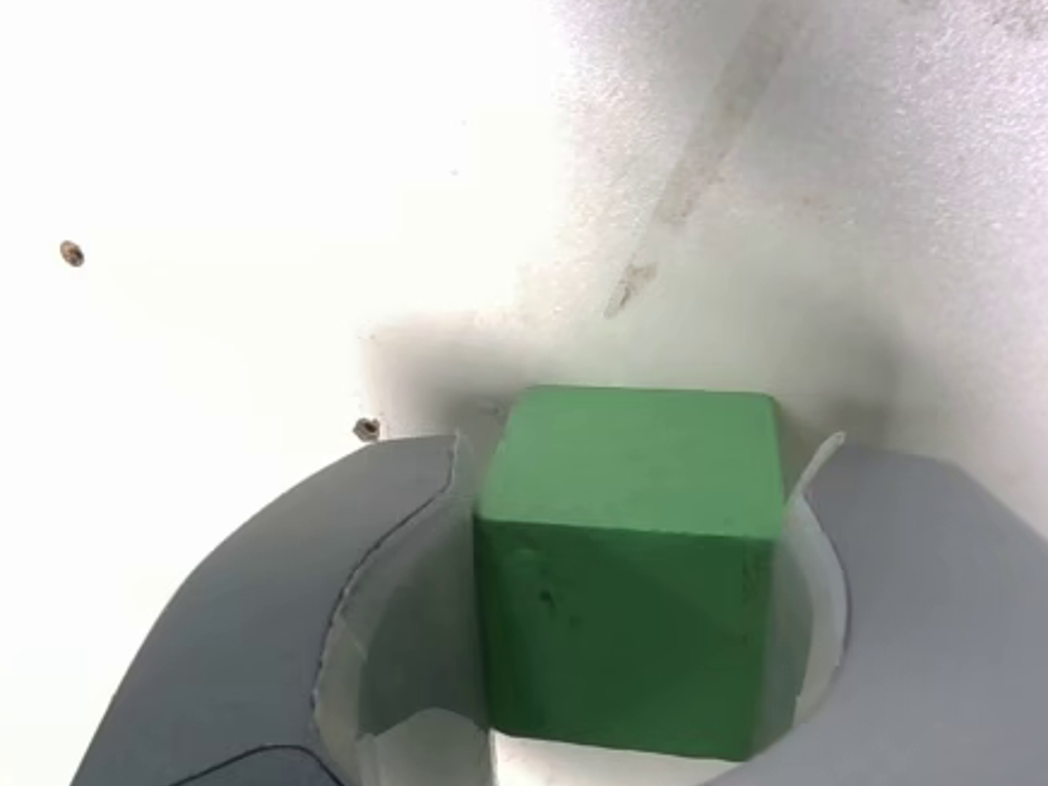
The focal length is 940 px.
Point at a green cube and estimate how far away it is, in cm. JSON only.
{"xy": [630, 505], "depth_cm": 11.7}
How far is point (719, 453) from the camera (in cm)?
12.7
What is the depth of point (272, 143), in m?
0.14
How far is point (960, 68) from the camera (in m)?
0.12
